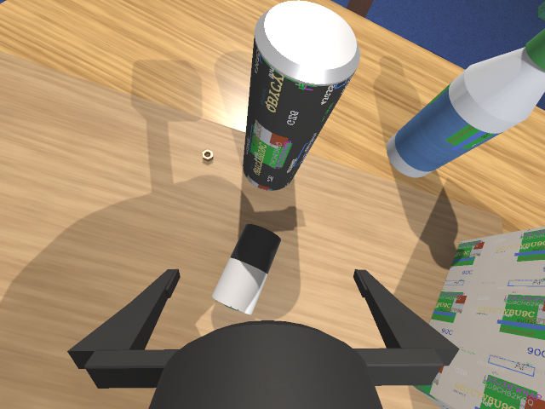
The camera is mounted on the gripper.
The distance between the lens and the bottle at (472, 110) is 17.4 centimetres.
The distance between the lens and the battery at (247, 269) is 16.2 centimetres.
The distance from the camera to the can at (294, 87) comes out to 10.3 centimetres.
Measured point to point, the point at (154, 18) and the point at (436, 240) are 41.2 centimetres apart.
